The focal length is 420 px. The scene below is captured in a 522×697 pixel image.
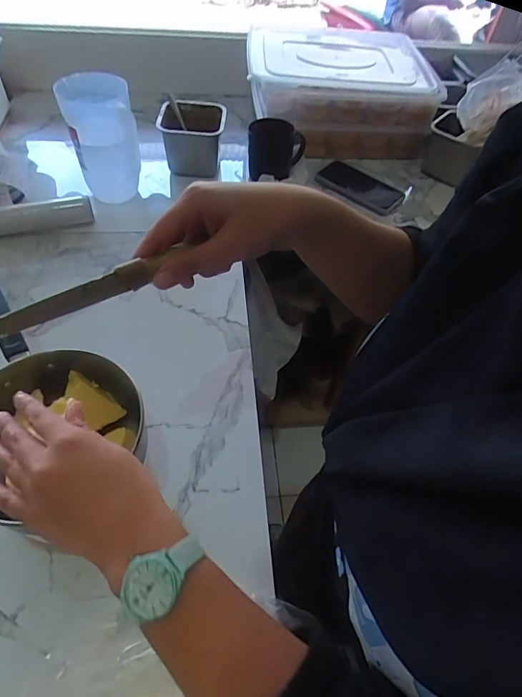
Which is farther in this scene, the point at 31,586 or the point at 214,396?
the point at 214,396

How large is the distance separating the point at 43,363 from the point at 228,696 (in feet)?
1.10

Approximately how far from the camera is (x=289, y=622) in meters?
0.36

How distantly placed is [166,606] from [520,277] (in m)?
0.25

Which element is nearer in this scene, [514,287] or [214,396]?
[514,287]

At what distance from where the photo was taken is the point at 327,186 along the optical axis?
77.2 cm

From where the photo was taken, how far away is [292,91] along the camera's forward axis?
0.74 metres

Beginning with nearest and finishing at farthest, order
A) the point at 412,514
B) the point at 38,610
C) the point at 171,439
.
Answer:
the point at 412,514 < the point at 38,610 < the point at 171,439

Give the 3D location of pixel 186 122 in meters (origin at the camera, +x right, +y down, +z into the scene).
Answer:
(-0.135, -0.409, 0.761)

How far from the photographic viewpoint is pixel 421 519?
0.19m

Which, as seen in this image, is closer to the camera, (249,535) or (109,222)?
(249,535)

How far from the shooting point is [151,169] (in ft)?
2.46

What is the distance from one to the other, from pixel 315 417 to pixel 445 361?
1100 mm

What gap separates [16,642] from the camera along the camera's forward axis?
36.7 cm

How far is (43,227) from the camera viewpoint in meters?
0.66

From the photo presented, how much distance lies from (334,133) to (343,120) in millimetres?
26

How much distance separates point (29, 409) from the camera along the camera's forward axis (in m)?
0.31

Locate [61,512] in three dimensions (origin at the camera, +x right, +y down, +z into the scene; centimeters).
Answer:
(-11.9, 9.8, 25.1)

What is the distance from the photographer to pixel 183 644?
0.737 feet

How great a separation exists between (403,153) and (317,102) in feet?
0.69

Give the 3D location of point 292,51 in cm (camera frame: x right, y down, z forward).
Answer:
(5.6, -53.3, 75.4)

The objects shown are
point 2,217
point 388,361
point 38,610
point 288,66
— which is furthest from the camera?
point 288,66

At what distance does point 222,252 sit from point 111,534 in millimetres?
197
